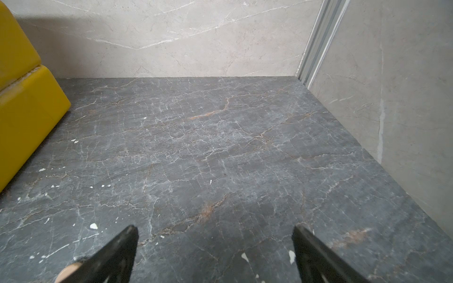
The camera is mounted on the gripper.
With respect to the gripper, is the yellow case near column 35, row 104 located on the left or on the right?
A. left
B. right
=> A
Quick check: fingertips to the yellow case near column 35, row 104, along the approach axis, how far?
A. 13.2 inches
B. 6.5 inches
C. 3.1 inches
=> B
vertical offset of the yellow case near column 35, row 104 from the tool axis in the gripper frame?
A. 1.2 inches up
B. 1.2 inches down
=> A
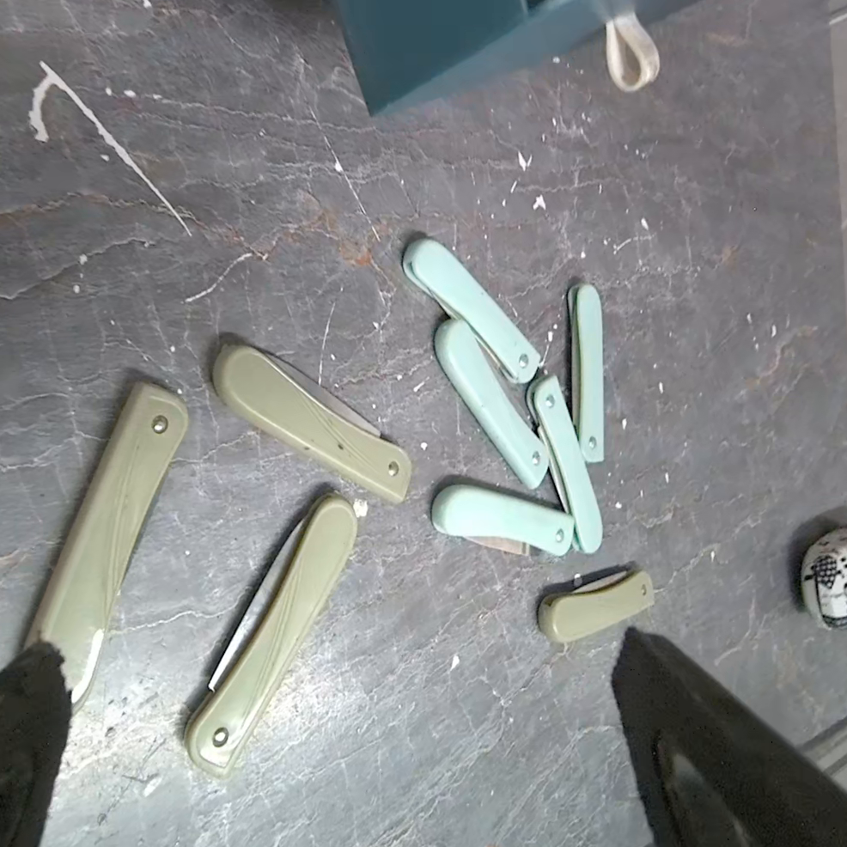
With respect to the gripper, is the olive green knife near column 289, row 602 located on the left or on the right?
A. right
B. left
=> B
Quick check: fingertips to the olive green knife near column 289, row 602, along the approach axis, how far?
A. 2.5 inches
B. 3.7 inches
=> B
